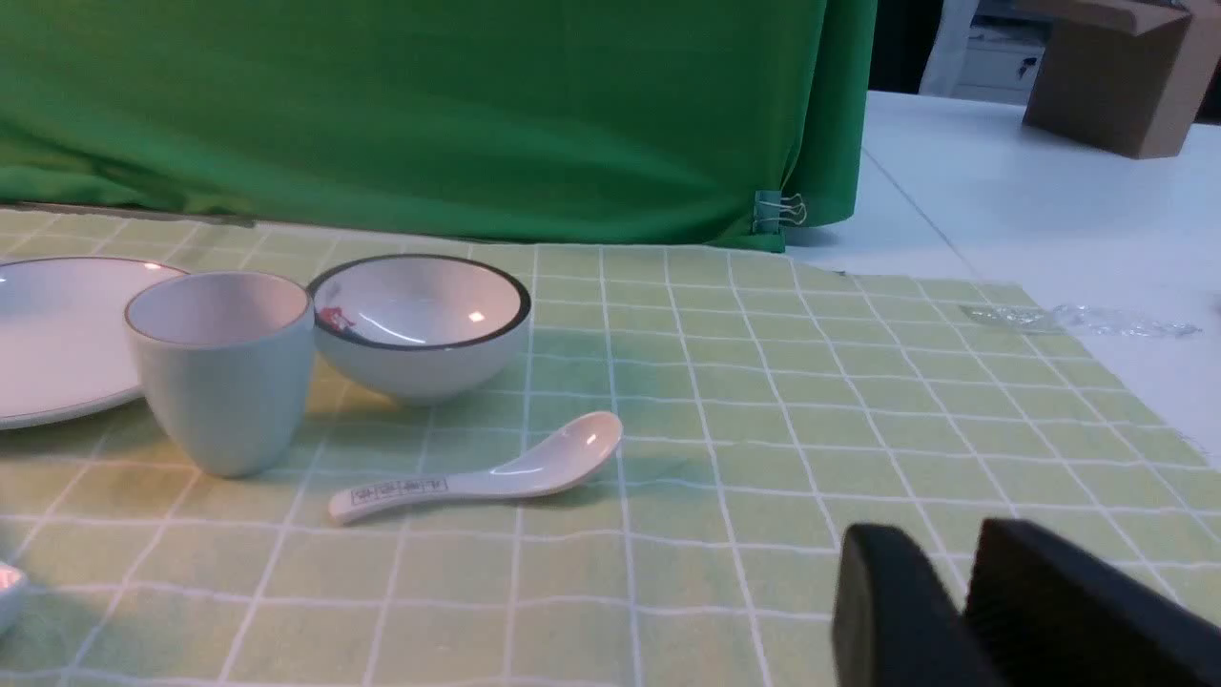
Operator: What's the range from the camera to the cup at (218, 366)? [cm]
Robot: That's 32.4 cm.
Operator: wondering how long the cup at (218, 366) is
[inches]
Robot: around 3.4 in
